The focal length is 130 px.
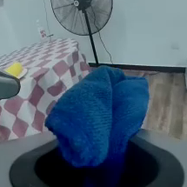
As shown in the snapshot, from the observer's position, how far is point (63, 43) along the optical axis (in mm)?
921

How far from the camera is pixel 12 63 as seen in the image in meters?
0.81

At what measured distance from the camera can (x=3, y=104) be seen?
476mm

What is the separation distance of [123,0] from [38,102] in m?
1.44

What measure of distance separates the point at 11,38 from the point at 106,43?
52.90 inches

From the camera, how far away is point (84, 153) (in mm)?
72

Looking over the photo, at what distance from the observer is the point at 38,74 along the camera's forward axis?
1.768 ft

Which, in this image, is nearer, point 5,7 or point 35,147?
point 35,147

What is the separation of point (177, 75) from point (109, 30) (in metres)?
1.06

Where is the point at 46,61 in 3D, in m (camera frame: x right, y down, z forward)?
(-0.250, -0.162, 0.662)

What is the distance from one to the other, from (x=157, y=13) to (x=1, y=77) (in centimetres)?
156.9

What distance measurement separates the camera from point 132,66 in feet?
5.83

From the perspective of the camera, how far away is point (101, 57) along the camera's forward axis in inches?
77.40

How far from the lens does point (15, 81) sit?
0.16 meters

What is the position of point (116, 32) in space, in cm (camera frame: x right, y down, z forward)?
(31.1, -79.0, 158.0)

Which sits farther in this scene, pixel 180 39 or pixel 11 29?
pixel 11 29

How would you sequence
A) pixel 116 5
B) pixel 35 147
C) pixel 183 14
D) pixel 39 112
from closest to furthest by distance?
pixel 35 147 → pixel 39 112 → pixel 183 14 → pixel 116 5

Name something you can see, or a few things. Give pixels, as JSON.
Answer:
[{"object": "cloth", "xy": [99, 112]}]
